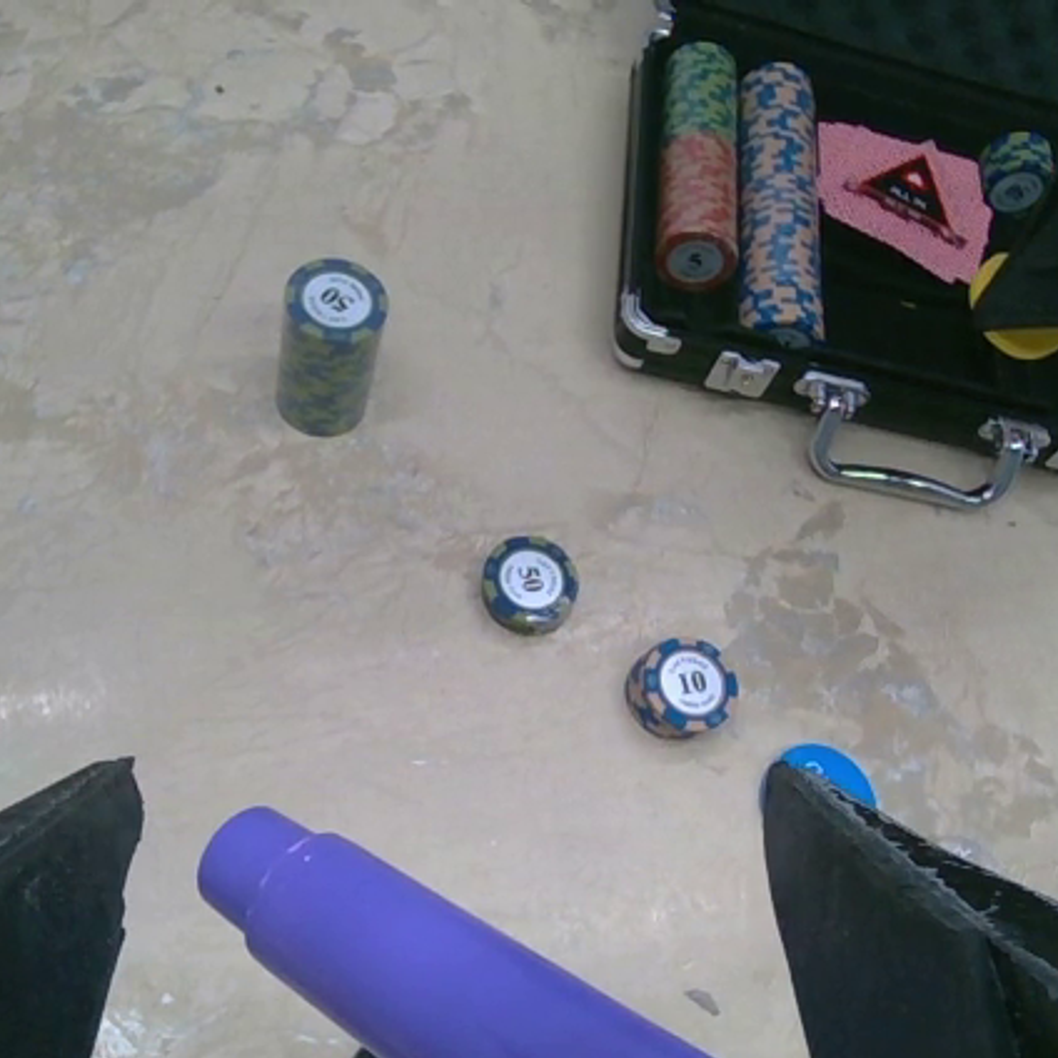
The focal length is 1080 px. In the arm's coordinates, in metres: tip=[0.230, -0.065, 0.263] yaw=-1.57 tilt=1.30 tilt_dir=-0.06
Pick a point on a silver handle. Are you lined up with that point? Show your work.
Silver handle: at (1016, 437)
Spot straight below the gripper: (391, 886)
Gap right in the picture ≈ 0.302 m
Gap up in the picture ≈ 0.252 m
Picture right, in the arm's axes = (cos(yaw), sin(yaw)) = (cos(-1.57), sin(-1.57)) = (0.001, -1.000)
Picture up, in the arm's axes = (-sin(yaw), cos(yaw)) = (1.000, 0.001)
Move = gap right · picture right + gap up · picture up = 0.302 · (0.001, -1.000) + 0.252 · (1.000, 0.001) = (0.252, -0.302) m
Target = tip + move = (0.230, -0.065) + (0.252, -0.302) = (0.482, -0.367) m
Length of the move = √(0.252² + (-0.302)²) = 0.393 m
Lined up (within 0.02 m)? 0.393 ≥ 0.02, so no
